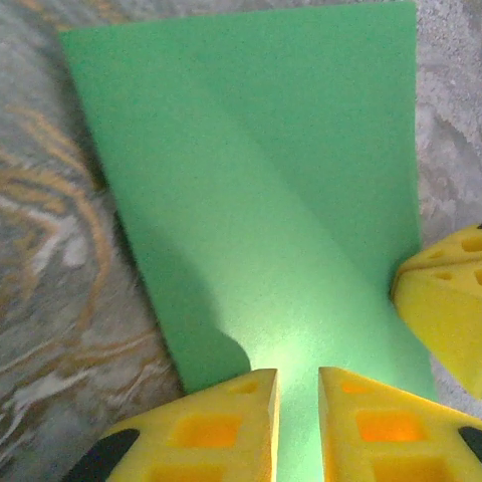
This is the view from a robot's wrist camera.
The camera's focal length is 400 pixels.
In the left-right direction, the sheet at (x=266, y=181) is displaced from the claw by 7 millimeters left.
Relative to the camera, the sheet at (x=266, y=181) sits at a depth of 86 millimeters.
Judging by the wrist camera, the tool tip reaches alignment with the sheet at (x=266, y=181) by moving up.
